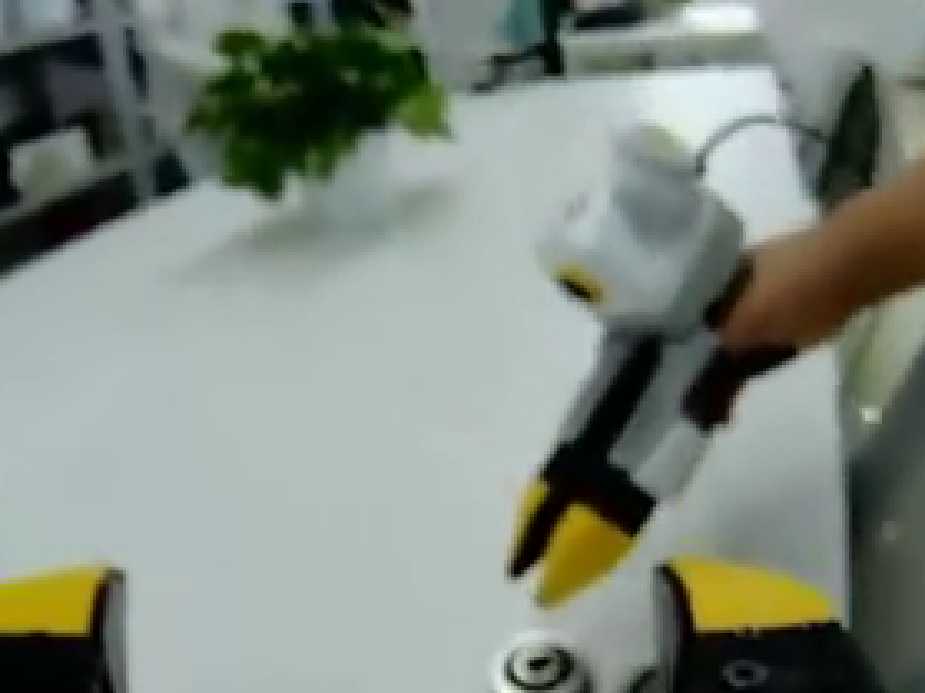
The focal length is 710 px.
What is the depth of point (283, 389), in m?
0.582
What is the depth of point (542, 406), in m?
0.481
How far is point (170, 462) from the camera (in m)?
0.503
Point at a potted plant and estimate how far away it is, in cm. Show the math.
Position in the image: (303, 107)
Edges: (190, 121), (445, 114)
Size in pixels = √((445 - 190)² + (121 - 114)²) = 255 px
Physical size ≈ 34.1 cm
Depth = focal length × physical size / size in pixels = 710 × 34.1 / 255 = 94.9 cm
